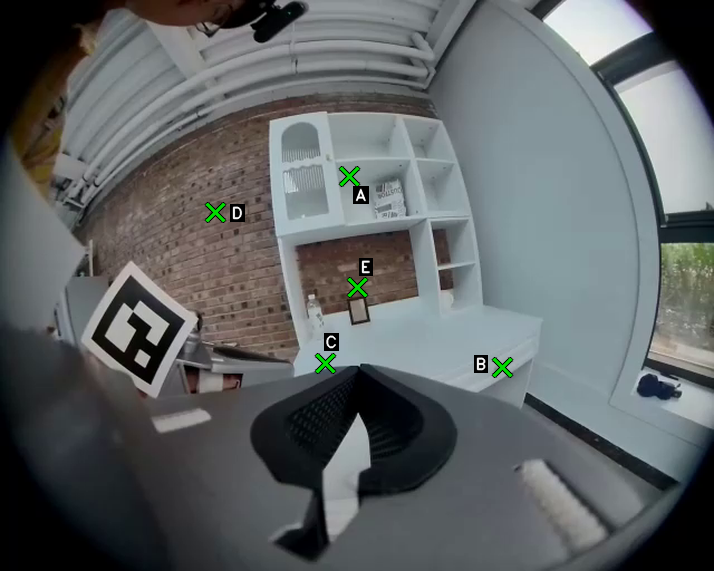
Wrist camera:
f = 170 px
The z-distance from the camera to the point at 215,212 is 879 mm.
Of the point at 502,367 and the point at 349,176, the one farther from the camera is the point at 349,176.
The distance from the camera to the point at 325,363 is 572 mm.
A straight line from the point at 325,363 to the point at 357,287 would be 551 mm long.
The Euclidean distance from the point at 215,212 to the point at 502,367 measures 1697 mm.
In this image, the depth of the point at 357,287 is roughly 1042 mm.
